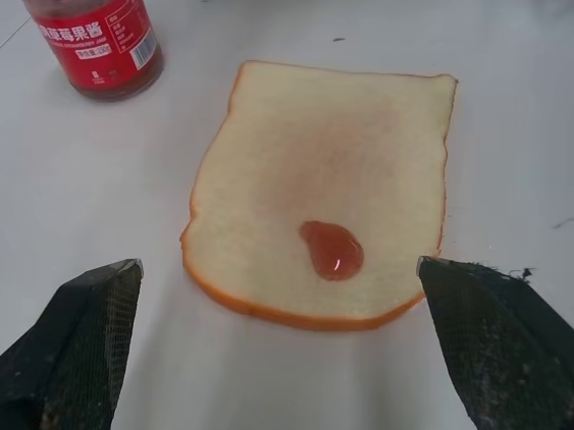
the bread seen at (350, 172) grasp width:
10.4 cm
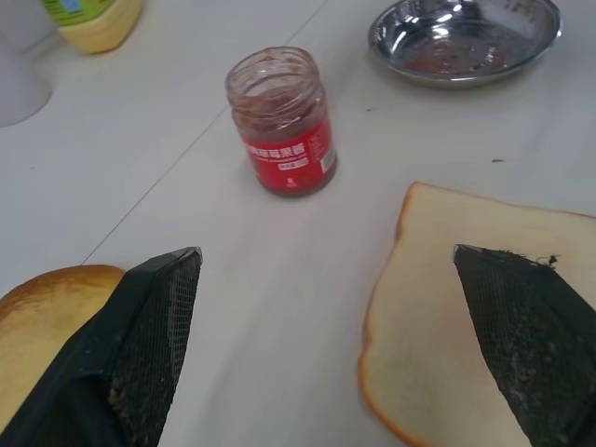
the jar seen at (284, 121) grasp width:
5.3 cm
